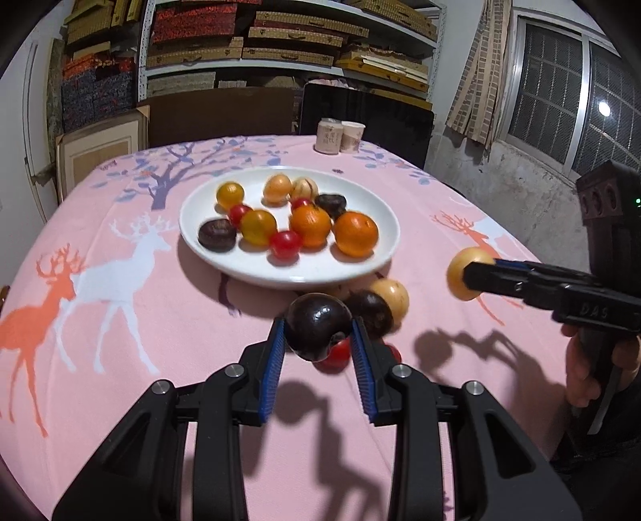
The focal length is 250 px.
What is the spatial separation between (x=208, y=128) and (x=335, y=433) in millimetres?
1420

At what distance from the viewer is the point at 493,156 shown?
45.93 inches

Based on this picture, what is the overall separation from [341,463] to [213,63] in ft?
5.016

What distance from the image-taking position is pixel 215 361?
0.160 meters

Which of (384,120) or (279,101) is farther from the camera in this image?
(384,120)

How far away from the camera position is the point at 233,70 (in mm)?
1004

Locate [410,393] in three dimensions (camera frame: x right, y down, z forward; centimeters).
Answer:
(3.0, 4.1, 6.6)

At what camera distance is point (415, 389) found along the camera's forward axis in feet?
0.221

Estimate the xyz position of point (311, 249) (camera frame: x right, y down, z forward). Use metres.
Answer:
(-0.006, -0.016, 0.265)

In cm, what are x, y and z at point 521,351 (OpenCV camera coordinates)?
(22.8, 9.8, 19.2)

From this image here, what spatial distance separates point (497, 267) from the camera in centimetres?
12.4

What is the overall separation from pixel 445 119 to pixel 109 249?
1999mm

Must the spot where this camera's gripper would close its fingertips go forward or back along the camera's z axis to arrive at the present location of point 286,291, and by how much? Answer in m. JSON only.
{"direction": "forward", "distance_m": 0.095}

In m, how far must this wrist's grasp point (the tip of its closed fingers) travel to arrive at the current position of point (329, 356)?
0.045

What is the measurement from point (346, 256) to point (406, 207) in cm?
21.4

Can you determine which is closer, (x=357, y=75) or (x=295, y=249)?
(x=295, y=249)

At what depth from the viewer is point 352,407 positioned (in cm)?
15.0

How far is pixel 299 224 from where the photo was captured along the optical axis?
0.811 ft

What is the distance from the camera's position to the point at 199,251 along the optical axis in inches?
7.57

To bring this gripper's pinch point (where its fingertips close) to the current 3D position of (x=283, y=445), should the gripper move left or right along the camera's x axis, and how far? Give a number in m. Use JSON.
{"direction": "left", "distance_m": 0.021}

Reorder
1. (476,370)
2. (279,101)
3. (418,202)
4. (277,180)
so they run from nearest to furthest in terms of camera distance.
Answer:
(476,370), (277,180), (418,202), (279,101)

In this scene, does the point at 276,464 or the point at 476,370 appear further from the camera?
the point at 476,370

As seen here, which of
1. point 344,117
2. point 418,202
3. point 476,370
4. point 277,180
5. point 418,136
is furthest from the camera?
point 418,136

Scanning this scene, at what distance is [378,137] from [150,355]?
5.374 ft

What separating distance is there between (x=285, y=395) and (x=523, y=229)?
160.5 cm

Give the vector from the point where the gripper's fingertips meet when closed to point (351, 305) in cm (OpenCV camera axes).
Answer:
(2.6, -0.4, 5.2)

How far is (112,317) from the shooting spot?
16.0 cm
